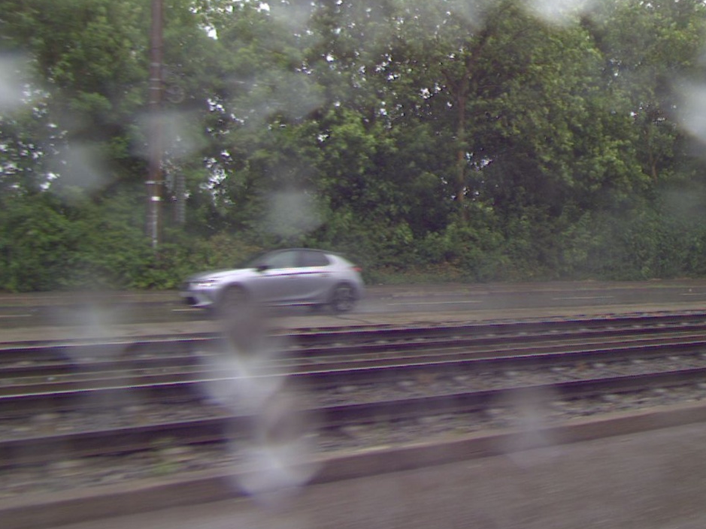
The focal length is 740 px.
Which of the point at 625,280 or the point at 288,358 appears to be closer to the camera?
the point at 288,358

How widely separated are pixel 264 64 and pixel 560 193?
16534 millimetres

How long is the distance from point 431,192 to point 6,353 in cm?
2297

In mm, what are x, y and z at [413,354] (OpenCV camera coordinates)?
(704, 989, 8530)

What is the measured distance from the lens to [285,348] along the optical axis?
886 centimetres

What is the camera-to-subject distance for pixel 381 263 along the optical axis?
17.5m

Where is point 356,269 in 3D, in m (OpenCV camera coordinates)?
(0.11, 0.10, 17.15)

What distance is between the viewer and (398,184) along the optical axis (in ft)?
95.7

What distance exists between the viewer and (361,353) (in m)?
8.20

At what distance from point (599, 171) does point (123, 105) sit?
63.9ft

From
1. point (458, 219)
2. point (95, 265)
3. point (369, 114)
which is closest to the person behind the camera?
point (95, 265)

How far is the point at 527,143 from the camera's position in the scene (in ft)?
106

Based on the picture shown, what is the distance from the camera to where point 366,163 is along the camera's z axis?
2864 cm

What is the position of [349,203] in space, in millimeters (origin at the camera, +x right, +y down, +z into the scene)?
(-61, -2283, 28764)

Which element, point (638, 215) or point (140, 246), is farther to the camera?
point (638, 215)

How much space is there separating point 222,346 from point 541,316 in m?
6.17

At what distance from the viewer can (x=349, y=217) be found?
27.9 metres

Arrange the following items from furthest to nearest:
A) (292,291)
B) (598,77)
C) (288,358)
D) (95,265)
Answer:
(598,77), (95,265), (292,291), (288,358)

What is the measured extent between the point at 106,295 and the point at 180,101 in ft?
36.8

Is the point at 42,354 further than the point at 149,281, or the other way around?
the point at 149,281

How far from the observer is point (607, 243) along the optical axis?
3375 cm

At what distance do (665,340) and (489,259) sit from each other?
68.0ft

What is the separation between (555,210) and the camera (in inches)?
1314
